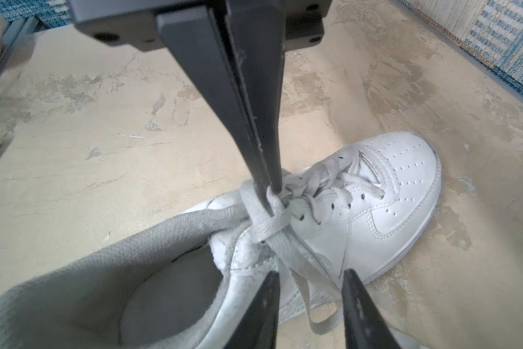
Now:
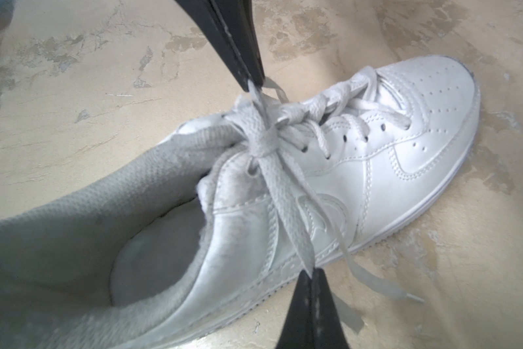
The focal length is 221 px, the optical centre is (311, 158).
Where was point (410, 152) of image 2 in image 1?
[383, 216]
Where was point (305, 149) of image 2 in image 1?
[302, 218]
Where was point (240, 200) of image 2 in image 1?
[252, 263]
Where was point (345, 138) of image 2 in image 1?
[333, 206]
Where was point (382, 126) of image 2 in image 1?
[362, 196]
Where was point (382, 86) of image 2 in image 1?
[363, 161]
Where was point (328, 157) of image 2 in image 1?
[319, 223]
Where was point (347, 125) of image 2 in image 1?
[335, 195]
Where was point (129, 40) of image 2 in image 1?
[144, 85]
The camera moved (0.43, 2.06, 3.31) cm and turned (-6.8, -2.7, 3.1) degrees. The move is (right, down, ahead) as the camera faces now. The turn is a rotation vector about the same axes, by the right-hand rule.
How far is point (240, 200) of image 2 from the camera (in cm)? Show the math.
Match in image 1: (252, 263)
Lens distortion: small, but non-square pixels can throw off triangulation
Depth by eye: about 8.2 cm
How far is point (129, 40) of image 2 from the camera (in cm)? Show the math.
Match in image 1: (144, 85)
Lens distortion: small, but non-square pixels can throw off triangulation
Depth by eye: about 30.5 cm
